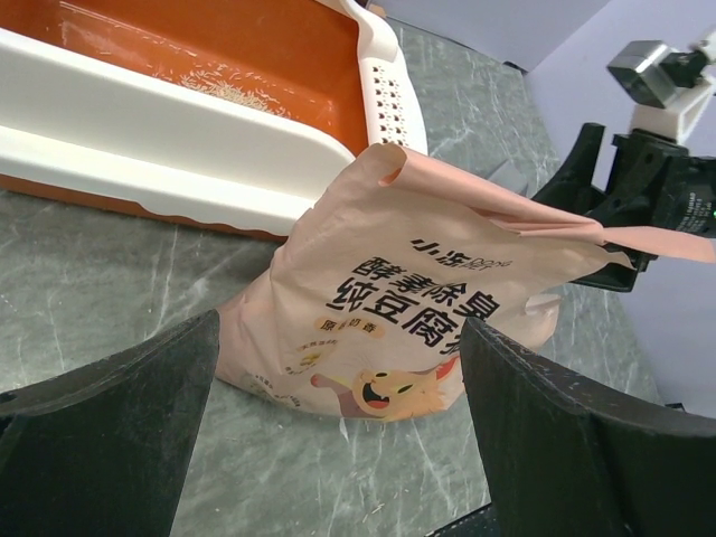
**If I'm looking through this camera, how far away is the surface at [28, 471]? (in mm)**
63 millimeters

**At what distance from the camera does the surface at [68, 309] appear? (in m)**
0.330 meters

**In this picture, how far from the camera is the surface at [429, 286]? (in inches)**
9.7 inches

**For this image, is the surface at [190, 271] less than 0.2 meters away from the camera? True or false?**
False

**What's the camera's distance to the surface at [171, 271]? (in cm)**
38.2 centimeters

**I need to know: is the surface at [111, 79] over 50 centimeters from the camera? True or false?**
False

